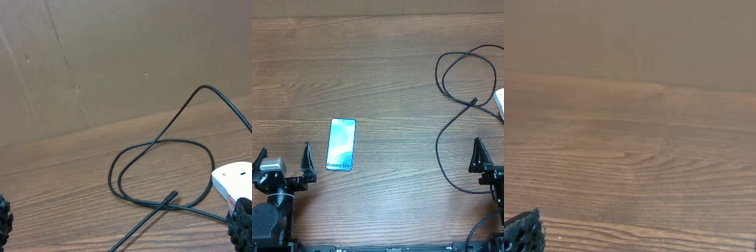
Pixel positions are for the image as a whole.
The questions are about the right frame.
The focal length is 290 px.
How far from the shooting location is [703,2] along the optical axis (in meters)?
0.528

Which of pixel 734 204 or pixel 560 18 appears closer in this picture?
pixel 734 204

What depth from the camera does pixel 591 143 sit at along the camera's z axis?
43.4cm

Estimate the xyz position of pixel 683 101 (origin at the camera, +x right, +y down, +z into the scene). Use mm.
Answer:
(103, -46, 547)

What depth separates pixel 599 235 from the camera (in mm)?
296

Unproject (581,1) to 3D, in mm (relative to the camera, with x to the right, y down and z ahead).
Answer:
(-89, -238, 579)

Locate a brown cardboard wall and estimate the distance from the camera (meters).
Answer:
(663, 17), 0.558 meters

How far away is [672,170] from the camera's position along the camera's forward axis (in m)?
0.376

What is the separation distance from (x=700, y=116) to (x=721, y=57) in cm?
15.3

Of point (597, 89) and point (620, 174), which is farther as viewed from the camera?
point (597, 89)

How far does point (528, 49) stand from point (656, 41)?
0.270 m

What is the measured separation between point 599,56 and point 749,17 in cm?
30.9

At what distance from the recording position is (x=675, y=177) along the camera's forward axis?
0.365 m

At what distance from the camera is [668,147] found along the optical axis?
0.420 meters

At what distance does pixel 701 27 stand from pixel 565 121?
0.308 metres

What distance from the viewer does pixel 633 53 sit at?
23.81 inches

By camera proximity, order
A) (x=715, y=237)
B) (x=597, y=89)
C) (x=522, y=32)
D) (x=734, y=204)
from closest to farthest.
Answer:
(x=715, y=237), (x=734, y=204), (x=597, y=89), (x=522, y=32)

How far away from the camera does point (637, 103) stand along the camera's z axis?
541 mm
